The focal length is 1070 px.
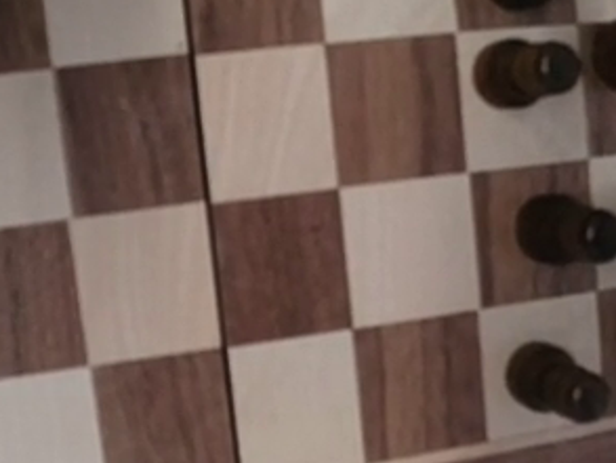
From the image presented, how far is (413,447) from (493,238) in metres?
0.05

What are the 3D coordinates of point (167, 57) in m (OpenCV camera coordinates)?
(-0.029, -0.035, 0.217)

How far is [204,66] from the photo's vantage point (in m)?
0.22

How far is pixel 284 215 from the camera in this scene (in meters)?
0.23

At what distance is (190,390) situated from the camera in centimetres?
22.3

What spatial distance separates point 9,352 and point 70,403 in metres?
0.02

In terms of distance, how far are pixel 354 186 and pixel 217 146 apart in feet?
0.10

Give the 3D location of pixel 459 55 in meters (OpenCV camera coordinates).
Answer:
(0.033, -0.038, 0.233)

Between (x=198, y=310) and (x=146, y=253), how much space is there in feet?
0.05

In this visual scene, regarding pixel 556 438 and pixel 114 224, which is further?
pixel 556 438

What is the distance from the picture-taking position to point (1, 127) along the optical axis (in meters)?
0.21

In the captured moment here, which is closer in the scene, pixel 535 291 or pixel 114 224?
pixel 114 224

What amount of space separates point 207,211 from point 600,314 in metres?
0.10

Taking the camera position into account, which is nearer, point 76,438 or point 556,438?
point 76,438

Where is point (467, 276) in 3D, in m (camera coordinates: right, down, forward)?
(0.035, 0.010, 0.237)

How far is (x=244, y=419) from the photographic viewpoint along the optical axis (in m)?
0.23

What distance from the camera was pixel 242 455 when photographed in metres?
0.23

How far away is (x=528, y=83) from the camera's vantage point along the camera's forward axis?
0.21 m

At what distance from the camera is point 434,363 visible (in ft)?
0.78

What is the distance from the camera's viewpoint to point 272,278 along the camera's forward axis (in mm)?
226
